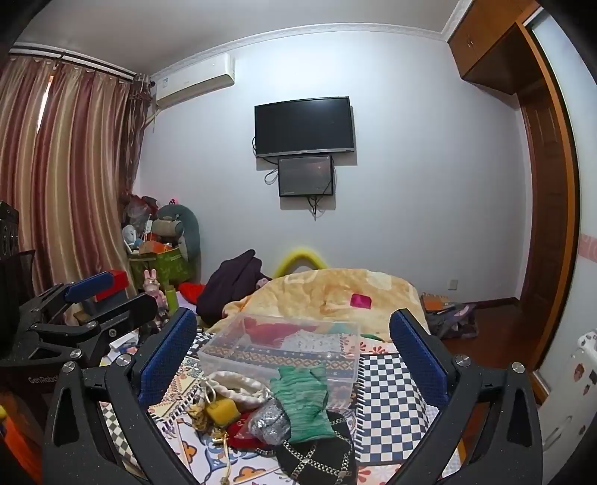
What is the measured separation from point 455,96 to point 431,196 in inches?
37.74

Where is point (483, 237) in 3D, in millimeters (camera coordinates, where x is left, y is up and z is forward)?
(-1600, 84, 1437)

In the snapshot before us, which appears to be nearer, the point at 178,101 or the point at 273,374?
the point at 273,374

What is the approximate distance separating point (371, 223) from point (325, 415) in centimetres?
156.1

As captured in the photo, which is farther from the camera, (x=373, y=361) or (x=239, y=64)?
(x=239, y=64)

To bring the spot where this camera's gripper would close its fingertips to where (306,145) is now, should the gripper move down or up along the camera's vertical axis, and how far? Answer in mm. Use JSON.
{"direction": "up", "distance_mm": 765}

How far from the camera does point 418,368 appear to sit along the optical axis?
7.7 cm

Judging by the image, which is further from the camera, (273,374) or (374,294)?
(374,294)

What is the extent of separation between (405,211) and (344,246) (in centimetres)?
53.9

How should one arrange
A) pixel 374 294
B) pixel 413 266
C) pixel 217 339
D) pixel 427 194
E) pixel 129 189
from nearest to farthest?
pixel 217 339
pixel 374 294
pixel 427 194
pixel 413 266
pixel 129 189

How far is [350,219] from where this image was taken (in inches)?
65.46

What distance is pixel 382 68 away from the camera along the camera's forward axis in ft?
4.363

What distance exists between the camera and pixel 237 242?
188.6cm

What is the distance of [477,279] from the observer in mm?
1517

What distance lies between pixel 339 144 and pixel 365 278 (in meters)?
1.018

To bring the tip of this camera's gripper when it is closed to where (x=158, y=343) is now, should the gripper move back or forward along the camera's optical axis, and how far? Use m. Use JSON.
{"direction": "back", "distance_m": 0.053}

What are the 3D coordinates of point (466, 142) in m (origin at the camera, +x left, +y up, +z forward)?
(-1.402, 0.845, 1.311)

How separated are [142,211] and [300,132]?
155.5 centimetres

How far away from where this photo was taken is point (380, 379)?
0.341 meters

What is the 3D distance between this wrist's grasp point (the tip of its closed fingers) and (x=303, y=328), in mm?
339

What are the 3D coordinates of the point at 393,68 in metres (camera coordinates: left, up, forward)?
(-0.827, 1.450, 1.308)

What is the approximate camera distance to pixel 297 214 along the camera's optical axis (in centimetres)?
173.8

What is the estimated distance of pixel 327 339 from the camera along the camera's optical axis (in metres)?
0.435

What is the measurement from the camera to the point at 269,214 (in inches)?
70.14

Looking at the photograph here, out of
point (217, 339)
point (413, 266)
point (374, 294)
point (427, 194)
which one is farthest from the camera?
point (413, 266)

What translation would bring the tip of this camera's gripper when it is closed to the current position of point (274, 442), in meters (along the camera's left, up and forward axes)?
(0.022, -0.197, 0.073)

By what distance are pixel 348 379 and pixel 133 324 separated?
27.5cm
